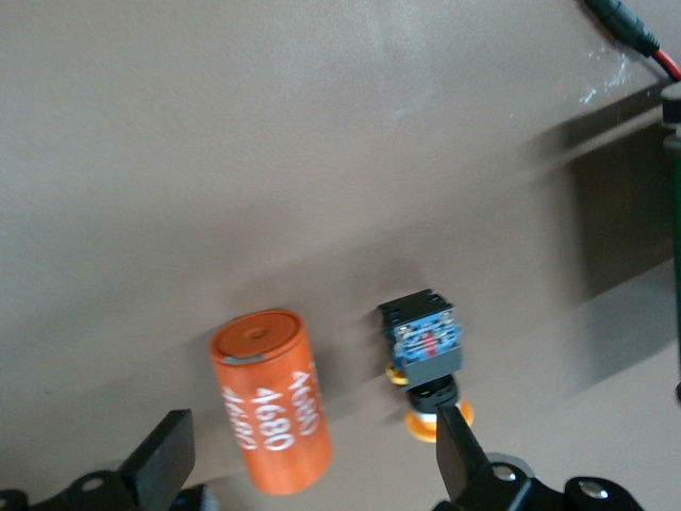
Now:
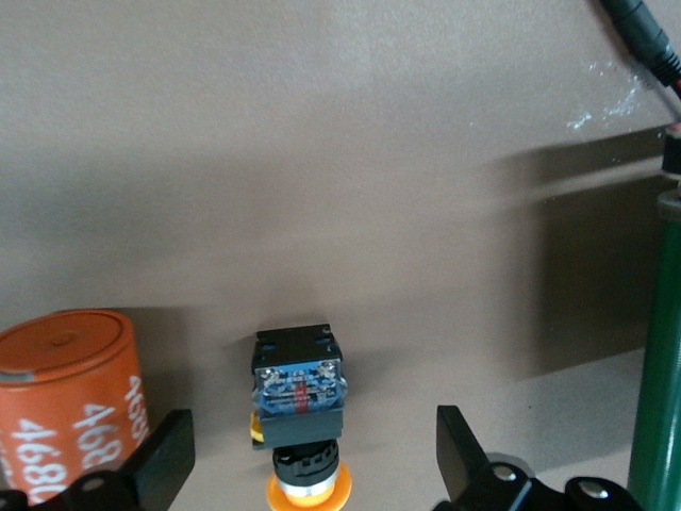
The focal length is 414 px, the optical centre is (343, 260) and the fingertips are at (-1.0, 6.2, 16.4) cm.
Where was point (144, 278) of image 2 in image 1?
[293, 281]
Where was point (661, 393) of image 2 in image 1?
out of view
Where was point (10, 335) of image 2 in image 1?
[222, 337]
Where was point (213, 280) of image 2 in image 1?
[342, 272]
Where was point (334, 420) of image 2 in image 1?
[455, 356]
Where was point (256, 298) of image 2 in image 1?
[375, 279]
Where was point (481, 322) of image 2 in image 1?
[540, 264]
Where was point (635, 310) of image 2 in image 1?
[658, 232]
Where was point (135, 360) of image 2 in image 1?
[308, 339]
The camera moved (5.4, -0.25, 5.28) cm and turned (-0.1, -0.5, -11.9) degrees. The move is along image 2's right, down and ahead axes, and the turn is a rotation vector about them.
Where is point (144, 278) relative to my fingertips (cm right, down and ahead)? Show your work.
Match in image 1: (293, 281)
Lens distortion: small
Corrected for the turn = (293, 281) rotated by (0.1, 0.5, 11.9) degrees = (293, 270)
Shift in x = 293 - 144 = 149 px
Pixels from centre = 293 - 343 = -50 px
Depth = (focal length * move right - pixels from centre * move ahead) / shift = (414 * 5.4 - (-50) * 5.28) / 149 = (2235.6 - (-264)) / 149 = 2499.6 / 149 = 16.8 cm
Right of the camera = (x - centre x) * depth / focal length = (144 - 343) * 16.8 / 414 = -8.1 cm
Down from the camera = (y - centre y) * depth / focal length = (278 - 260) * 16.8 / 414 = 0.7 cm
From the fingertips = (right, down, depth) - fingertips = (-8.1, 0.7, 16.8) - (-1.0, 6.2, 16.4) = (-7.1, -5.5, 0.4) cm
Would closing now pinch that exact spot? no
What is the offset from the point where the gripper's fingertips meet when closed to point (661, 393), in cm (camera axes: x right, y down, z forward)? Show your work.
Match in image 1: out of view, so can't triangulate
Depth by eye ~ 14.8 cm
Right of the camera = (x - centre x) * depth / focal length = (661 - 343) * 14.8 / 414 = 11.4 cm
Down from the camera = (y - centre y) * depth / focal length = (393 - 260) * 14.8 / 414 = 4.8 cm
From the fingertips = (right, down, depth) - fingertips = (11.4, 4.8, 14.8) - (-1.0, 6.2, 16.4) = (12.4, -1.4, -1.6) cm
Would closing now pinch that exact spot? no
